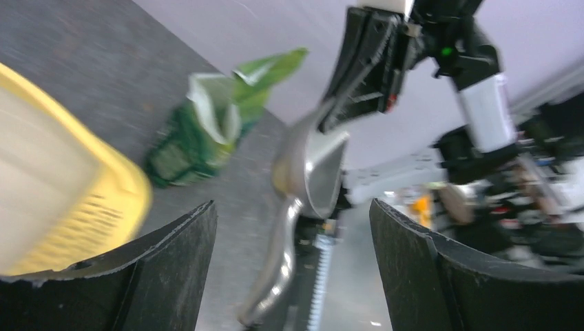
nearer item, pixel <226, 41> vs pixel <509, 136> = Pixel <509, 136>.
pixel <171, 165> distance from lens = 510 mm.
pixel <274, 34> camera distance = 777 mm.
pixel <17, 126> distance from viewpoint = 434 mm.
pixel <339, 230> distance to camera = 785 mm.
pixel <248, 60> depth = 841 mm.
